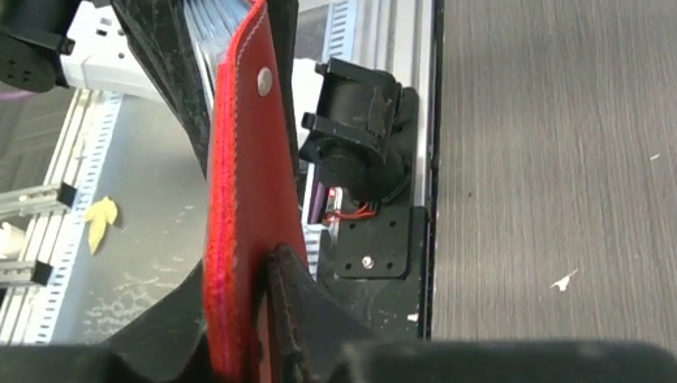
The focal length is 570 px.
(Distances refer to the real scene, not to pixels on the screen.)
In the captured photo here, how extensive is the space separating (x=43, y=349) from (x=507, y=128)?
1.743 feet

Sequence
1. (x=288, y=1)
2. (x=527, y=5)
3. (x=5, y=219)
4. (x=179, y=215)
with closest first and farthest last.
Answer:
(x=288, y=1)
(x=527, y=5)
(x=179, y=215)
(x=5, y=219)

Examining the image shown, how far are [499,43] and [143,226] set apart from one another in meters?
0.450

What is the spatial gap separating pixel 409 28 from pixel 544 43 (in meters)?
0.145

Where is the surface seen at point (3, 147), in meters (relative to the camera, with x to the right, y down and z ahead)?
(-1.592, -0.207, 2.478)

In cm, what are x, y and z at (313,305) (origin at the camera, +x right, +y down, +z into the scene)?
(-0.5, 1.9, 9.7)

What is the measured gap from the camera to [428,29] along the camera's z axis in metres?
0.617

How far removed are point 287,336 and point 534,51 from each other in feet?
1.732

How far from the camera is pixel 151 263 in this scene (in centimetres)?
64.1

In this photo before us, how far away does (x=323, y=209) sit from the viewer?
57.4cm

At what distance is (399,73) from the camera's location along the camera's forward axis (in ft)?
1.994

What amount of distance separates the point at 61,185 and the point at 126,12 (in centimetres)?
67.1

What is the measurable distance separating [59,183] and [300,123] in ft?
1.574

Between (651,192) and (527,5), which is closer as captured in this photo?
(651,192)

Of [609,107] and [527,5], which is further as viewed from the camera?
[527,5]

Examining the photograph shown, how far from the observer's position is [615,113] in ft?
1.627

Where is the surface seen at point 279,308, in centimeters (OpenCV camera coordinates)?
(-1.1, 2.0, 9.8)

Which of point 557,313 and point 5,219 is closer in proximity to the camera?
point 557,313

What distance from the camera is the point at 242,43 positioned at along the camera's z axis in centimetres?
12.6

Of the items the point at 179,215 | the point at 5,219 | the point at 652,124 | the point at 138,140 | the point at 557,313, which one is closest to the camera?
the point at 557,313

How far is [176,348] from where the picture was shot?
75 mm

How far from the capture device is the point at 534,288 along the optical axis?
46.4cm

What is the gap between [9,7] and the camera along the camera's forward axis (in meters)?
0.376
